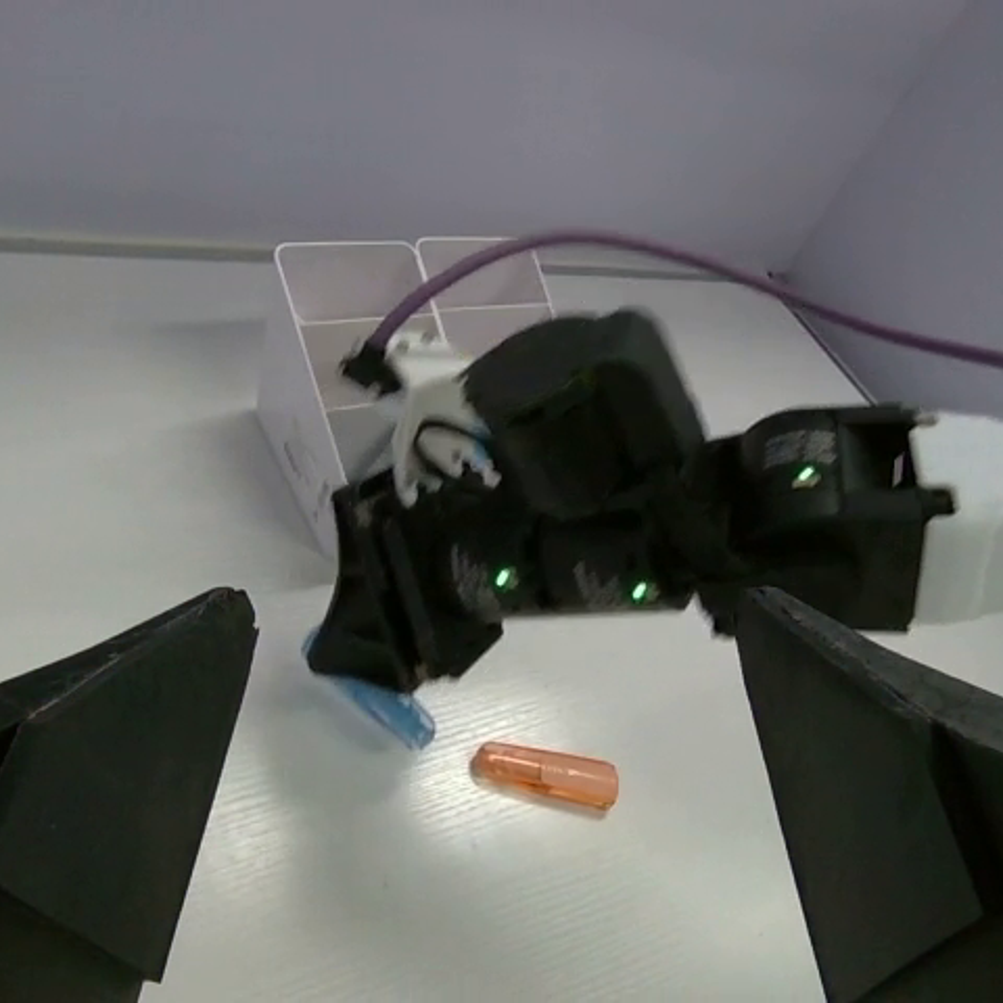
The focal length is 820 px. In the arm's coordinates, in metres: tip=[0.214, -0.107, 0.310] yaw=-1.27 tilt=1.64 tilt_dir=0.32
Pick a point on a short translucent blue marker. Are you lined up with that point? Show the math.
Short translucent blue marker: at (395, 711)
Spot straight below the gripper: (283, 994)
Error right in the image ≈ 0.030 m
Error up in the image ≈ 0.127 m
Image right, in the arm's axes = (cos(yaw), sin(yaw)) = (cos(-1.27), sin(-1.27)) = (0.296, -0.955)
Image up, in the arm's axes = (-sin(yaw), cos(yaw)) = (0.955, 0.296)
Move = error right · image right + error up · image up = 0.030 · (0.296, -0.955) + 0.127 · (0.955, 0.296) = (0.130, 0.009) m
New position = tip + move = (0.214, -0.107) + (0.130, 0.009) = (0.344, -0.098) m
Length of the move = √(0.130² + 0.009²) = 0.130 m
Lined up (within 0.02 m)? 0.130 ≥ 0.02, so no
